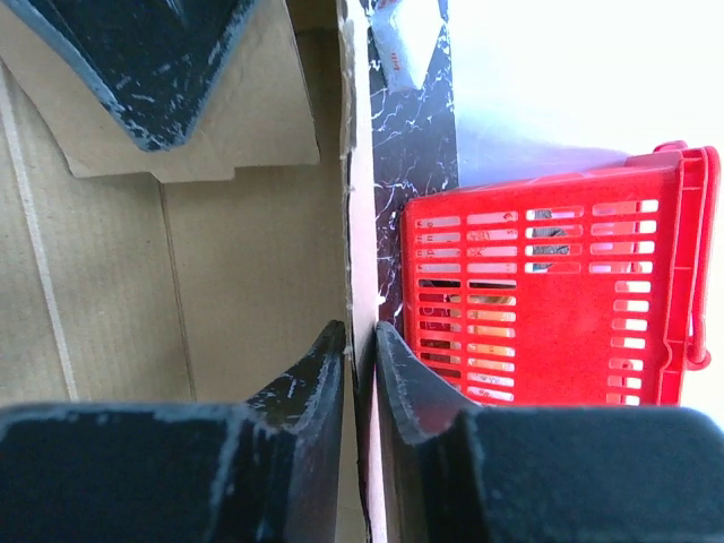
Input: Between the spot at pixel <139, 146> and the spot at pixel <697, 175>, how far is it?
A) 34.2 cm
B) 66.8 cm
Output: A
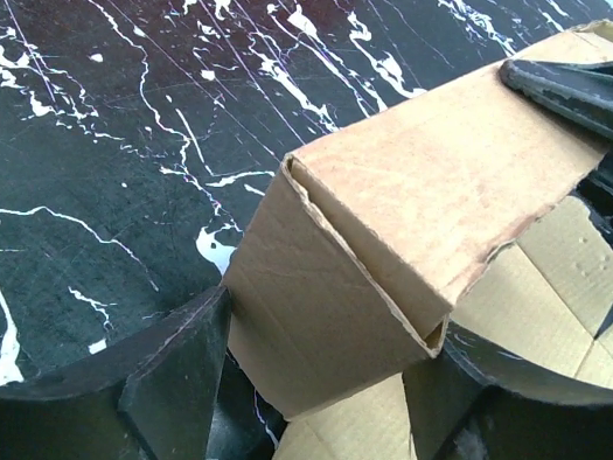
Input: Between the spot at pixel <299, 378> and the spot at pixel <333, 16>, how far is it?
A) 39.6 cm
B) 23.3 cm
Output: B
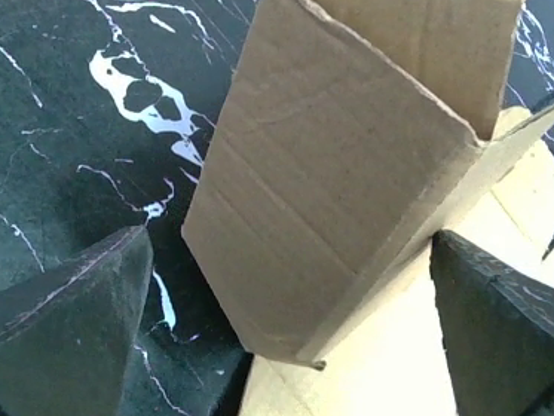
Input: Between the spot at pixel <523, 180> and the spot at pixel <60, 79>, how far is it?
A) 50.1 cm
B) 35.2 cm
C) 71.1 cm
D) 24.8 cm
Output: D
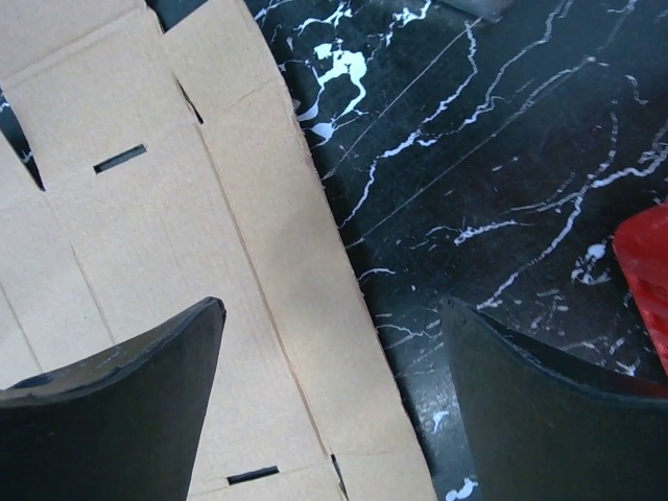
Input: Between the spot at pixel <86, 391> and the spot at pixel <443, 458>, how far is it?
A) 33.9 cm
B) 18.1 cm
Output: B
